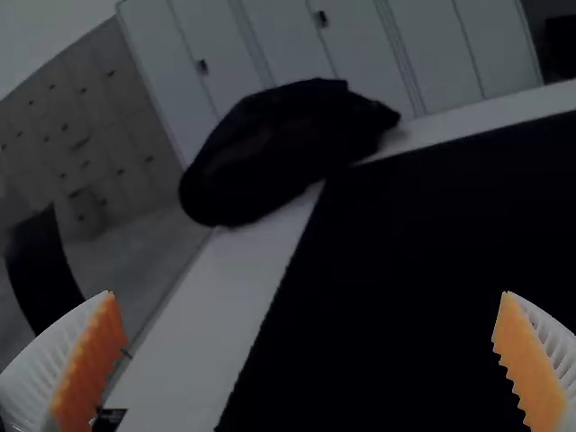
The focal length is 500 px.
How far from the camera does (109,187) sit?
4.358 metres

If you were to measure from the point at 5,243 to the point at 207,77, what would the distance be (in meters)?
2.546

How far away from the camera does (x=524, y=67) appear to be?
10.171 ft

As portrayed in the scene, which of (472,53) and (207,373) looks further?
(472,53)

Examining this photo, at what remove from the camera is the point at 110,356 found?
115 millimetres

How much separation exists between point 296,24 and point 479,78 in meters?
1.373

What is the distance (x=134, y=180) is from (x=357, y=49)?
2.328 metres

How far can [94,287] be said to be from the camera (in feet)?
10.589

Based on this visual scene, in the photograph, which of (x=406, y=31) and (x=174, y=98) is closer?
(x=406, y=31)

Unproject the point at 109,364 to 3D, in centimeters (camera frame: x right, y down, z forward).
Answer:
(-5.3, 3.6, 11.4)

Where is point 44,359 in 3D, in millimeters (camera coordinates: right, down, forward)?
(-61, 30, 92)

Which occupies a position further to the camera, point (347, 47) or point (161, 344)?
point (347, 47)

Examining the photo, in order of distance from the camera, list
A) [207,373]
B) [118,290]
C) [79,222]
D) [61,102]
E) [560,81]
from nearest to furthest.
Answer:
[207,373], [118,290], [560,81], [61,102], [79,222]

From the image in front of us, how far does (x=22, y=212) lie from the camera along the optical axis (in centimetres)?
455.3

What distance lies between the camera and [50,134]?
422.7cm

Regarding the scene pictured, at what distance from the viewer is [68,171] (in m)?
4.377

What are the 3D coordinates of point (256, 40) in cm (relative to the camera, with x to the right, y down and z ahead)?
(-42.6, -137.0, 345.5)

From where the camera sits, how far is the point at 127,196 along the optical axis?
14.320ft

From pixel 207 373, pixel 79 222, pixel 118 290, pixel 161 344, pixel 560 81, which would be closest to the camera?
pixel 207 373

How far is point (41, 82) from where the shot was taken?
3.987 metres

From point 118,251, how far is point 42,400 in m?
3.988

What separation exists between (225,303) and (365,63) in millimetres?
3039

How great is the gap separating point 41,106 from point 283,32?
2.602 metres
